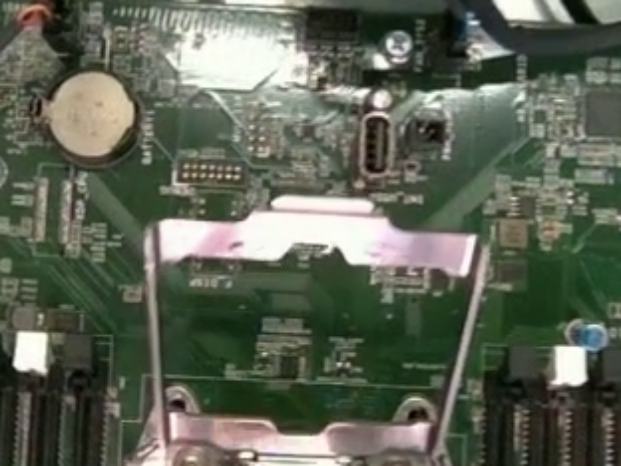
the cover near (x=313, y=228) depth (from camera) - 187 mm
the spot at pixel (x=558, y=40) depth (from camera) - 184 mm
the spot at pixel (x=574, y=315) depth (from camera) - 189 mm
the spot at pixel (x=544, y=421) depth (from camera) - 181 mm
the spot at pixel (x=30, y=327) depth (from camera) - 179 mm
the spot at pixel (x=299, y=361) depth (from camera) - 183 mm
